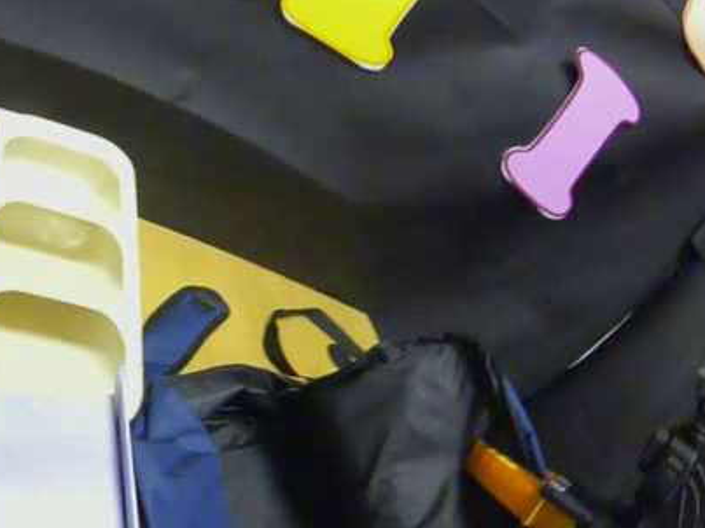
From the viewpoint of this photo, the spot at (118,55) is 506 mm away.
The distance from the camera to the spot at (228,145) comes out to 626 mm.
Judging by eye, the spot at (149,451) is 372 mm from the camera.
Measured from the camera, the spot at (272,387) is 510 mm away.
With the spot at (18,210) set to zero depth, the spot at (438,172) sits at 457 mm.
